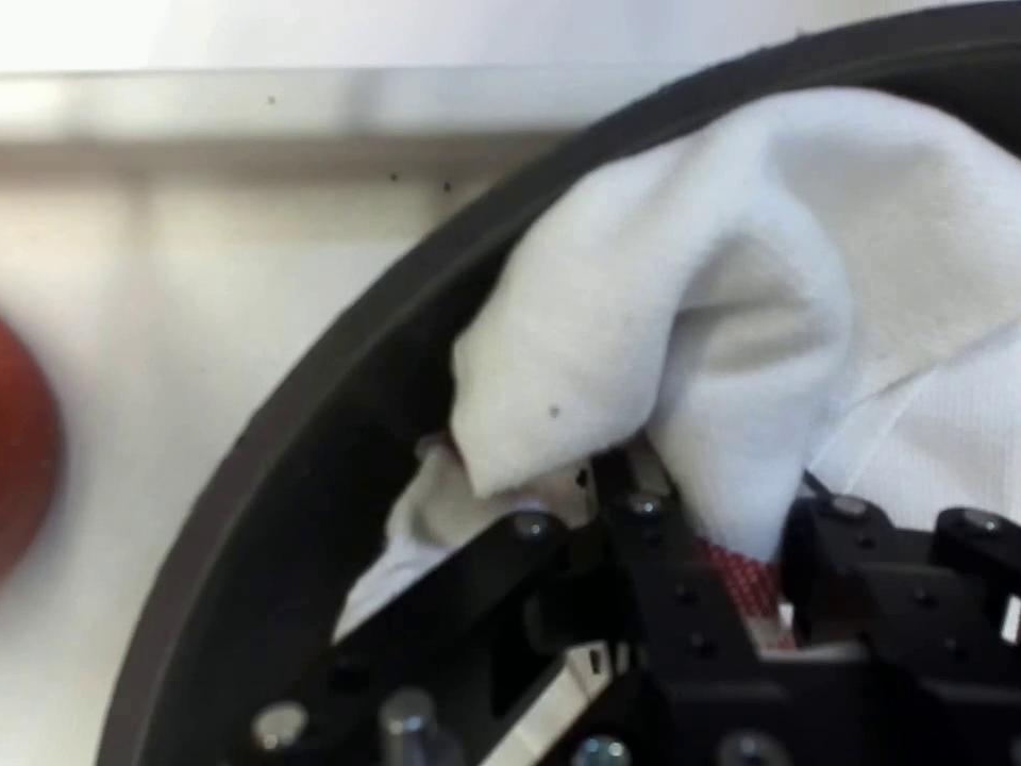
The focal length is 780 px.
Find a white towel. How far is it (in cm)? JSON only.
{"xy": [768, 294], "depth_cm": 12.8}
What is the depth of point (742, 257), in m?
0.12
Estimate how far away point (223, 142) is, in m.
0.15
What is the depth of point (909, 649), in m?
0.09
